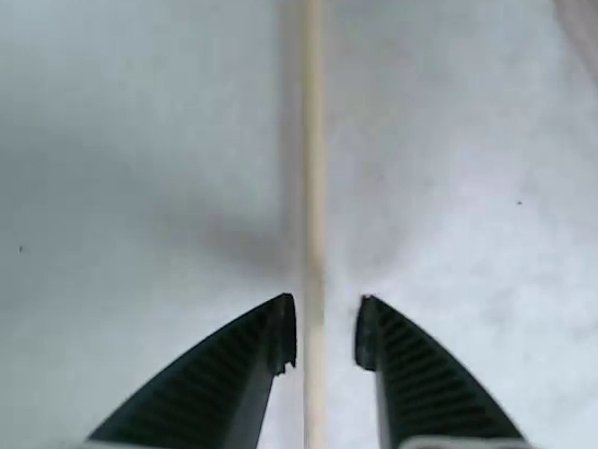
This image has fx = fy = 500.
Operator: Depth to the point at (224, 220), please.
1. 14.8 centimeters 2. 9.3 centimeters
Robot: 1
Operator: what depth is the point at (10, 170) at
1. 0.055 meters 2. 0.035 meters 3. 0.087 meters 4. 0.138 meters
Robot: 4
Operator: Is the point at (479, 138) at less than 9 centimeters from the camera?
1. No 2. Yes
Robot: 1
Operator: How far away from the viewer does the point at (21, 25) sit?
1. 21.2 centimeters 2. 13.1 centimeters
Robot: 2
